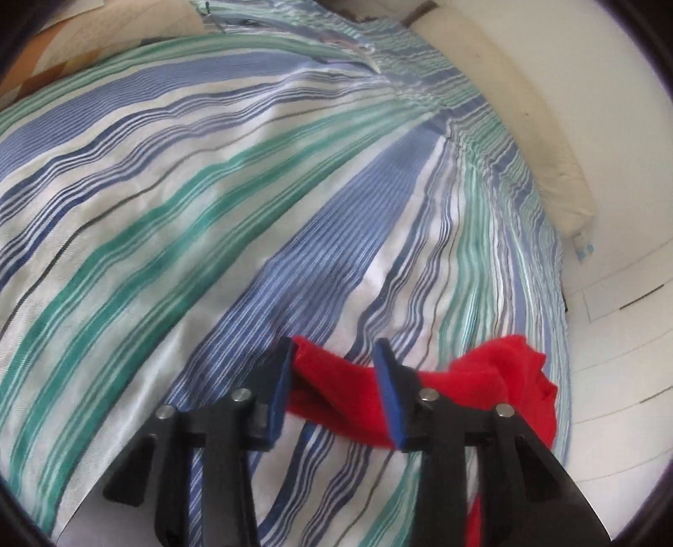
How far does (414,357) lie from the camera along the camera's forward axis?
0.533 feet

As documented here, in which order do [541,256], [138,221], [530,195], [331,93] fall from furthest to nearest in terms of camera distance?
[530,195] > [541,256] > [331,93] > [138,221]

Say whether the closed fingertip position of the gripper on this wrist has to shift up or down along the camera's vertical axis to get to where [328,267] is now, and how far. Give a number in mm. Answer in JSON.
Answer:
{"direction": "up", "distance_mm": 42}

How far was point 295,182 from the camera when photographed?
0.160 metres

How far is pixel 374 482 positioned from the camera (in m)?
0.111

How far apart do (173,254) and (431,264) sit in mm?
193

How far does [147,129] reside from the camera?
0.344 feet

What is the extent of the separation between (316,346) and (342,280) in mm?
47

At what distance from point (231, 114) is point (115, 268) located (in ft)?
0.432

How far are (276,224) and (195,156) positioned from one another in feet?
0.209

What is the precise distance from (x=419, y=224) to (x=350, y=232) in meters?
0.092

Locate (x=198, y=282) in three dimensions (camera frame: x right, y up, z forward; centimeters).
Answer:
(-6.0, -0.1, 10.4)

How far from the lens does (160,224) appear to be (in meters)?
0.099

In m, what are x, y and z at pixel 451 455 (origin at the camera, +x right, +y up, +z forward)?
(0.029, -0.043, 0.048)

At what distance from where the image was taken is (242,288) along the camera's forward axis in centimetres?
11.6

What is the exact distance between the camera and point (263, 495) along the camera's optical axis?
0.269 feet

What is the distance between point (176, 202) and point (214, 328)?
0.065 m

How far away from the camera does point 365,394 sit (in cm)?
11.9

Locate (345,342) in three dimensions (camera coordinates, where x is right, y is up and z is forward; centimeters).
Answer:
(0.7, -3.4, 13.8)

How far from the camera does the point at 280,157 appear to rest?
0.161 meters

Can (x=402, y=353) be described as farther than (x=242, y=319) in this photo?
Yes

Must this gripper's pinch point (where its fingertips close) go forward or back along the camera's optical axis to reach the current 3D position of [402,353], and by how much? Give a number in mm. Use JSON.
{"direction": "forward", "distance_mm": 28}

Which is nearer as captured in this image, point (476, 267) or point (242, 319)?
point (242, 319)

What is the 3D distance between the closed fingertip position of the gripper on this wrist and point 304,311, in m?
0.023

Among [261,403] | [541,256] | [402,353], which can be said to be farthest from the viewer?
[541,256]

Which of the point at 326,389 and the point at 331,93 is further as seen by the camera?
the point at 331,93

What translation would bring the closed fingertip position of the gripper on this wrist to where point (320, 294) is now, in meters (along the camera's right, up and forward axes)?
(-0.006, 0.027, 0.010)
